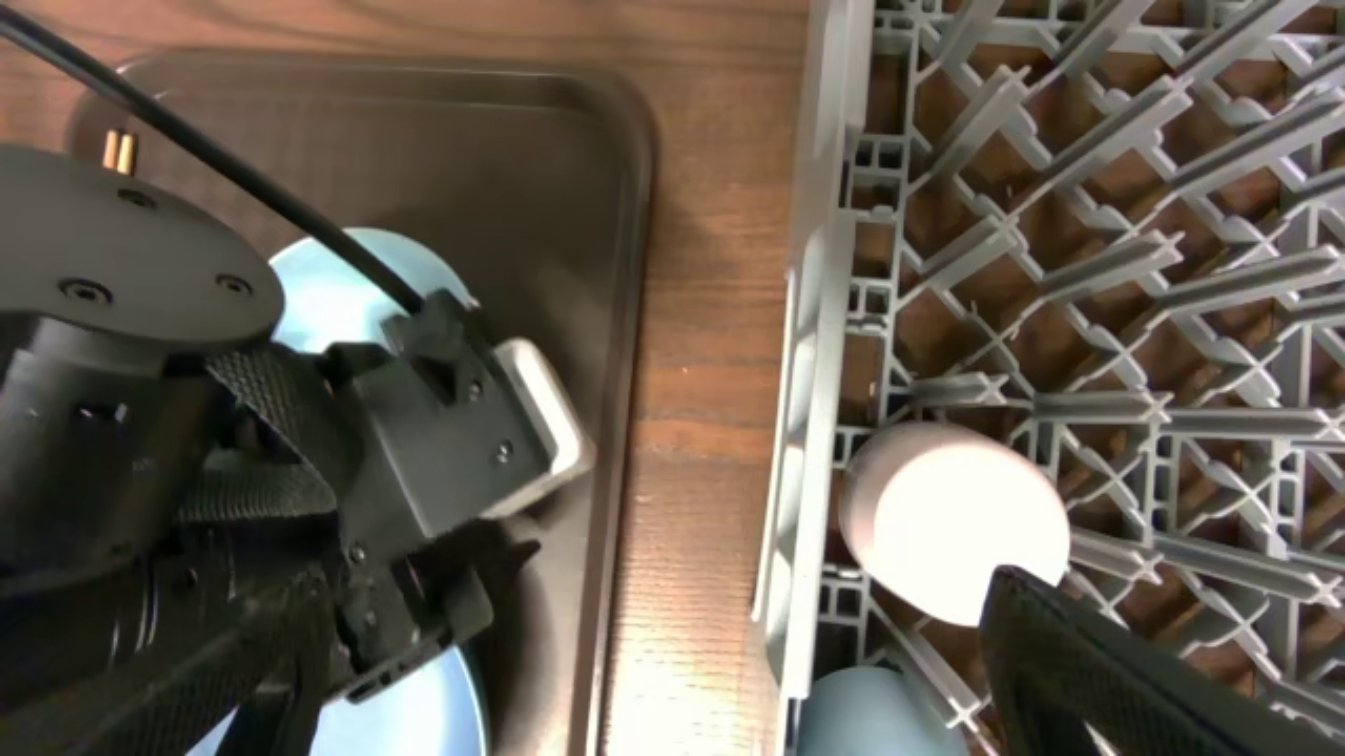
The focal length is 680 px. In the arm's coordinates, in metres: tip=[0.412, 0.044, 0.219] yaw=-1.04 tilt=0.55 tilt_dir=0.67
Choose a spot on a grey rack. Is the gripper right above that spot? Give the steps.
Grey rack: pixel (1184, 431)
Going straight down, the gripper lands at: (706, 503)
Offset right in the image ≈ 0.194 m
Offset up in the image ≈ 0.034 m
Image right, in the arm's axes = (cos(yaw), sin(yaw)) = (cos(-1.04), sin(-1.04)) = (0.506, -0.862)
Image up, in the arm's axes = (-sin(yaw), cos(yaw)) = (0.862, 0.506)
Move = offset right × image right + offset up × image up = 0.194 × (0.506, -0.862) + 0.034 × (0.862, 0.506) = (0.127, -0.150) m
Goal = tip + move = (0.412, 0.044) + (0.127, -0.150) = (0.539, -0.106) m
Length of the move = √(0.127² + (-0.150)²) = 0.197 m
Lined up (within 0.02 m)? 0.197 ≥ 0.02, so no
